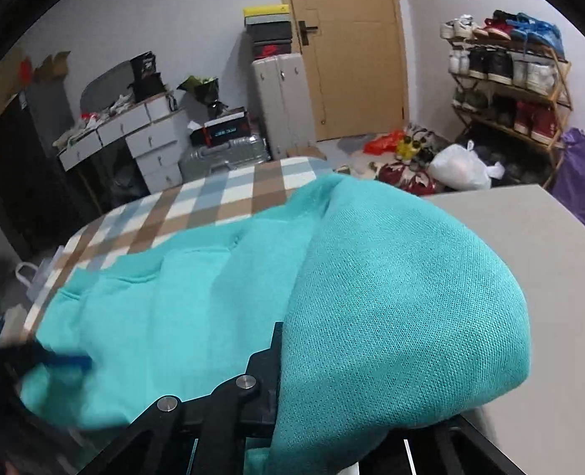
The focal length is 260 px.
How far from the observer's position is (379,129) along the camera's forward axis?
188.1 cm

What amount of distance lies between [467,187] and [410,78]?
1.357m

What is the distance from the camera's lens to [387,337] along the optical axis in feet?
0.203

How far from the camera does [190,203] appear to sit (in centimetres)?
46.6

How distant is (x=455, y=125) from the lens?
133.5 cm

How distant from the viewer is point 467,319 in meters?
0.053

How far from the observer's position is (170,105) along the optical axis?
124.0 centimetres

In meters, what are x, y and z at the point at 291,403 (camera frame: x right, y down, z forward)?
(-0.001, 0.046, 0.062)

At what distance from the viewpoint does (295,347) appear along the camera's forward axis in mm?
77

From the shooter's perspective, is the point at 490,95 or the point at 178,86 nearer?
the point at 490,95

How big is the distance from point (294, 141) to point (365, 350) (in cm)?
142.5

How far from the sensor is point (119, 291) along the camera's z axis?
208mm

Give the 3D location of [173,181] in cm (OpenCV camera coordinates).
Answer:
(-73.2, -36.2, 145.3)

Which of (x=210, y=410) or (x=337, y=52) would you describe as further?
(x=337, y=52)

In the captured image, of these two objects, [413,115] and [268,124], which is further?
[413,115]

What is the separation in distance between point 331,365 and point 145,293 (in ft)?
0.662

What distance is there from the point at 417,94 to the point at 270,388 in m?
2.216
